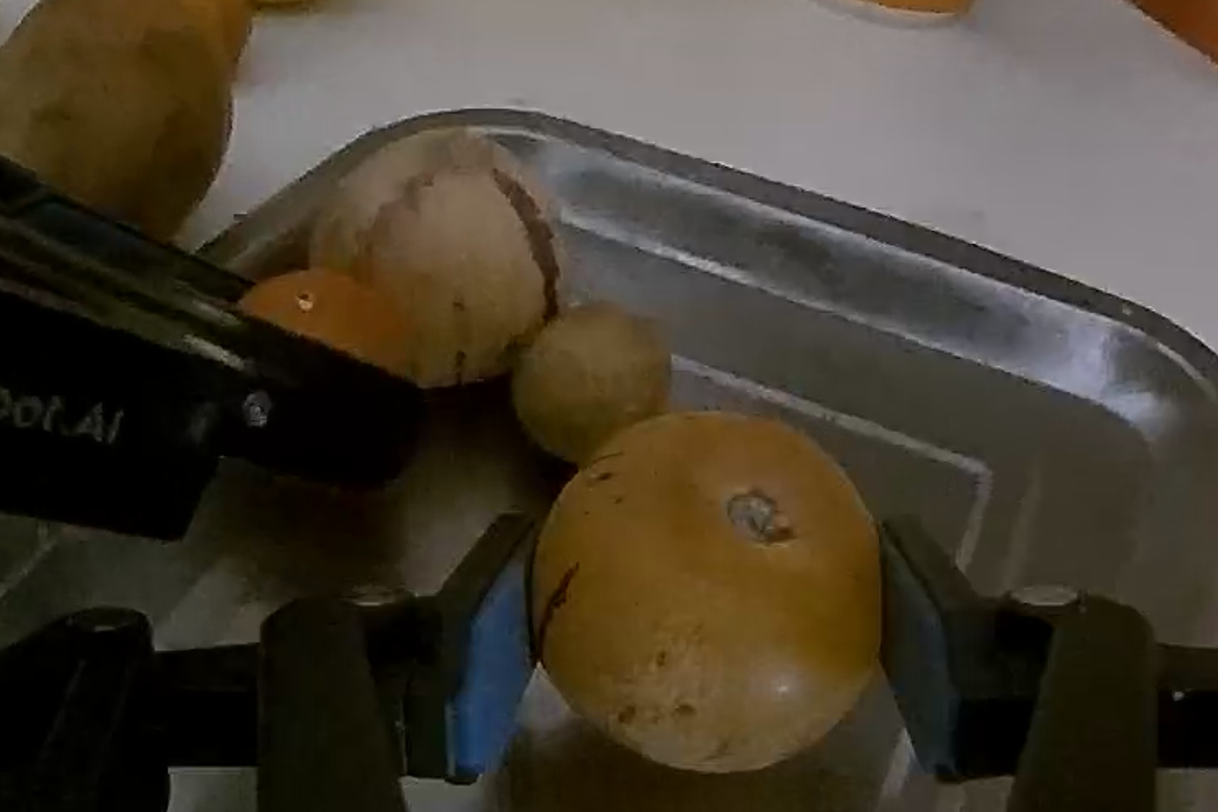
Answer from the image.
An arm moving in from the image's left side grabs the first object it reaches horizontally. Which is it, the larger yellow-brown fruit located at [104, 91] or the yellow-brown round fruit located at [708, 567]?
The larger yellow-brown fruit.
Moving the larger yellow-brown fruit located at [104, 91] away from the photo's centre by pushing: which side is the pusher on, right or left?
Right.
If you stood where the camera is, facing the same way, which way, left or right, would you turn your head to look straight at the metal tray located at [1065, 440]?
Right.
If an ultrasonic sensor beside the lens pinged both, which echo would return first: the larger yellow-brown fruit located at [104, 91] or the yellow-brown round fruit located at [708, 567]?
The yellow-brown round fruit.
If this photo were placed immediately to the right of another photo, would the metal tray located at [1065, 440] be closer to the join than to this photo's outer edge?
No.
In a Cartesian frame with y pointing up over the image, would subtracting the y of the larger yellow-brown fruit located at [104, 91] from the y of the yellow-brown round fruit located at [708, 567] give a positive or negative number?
Negative.
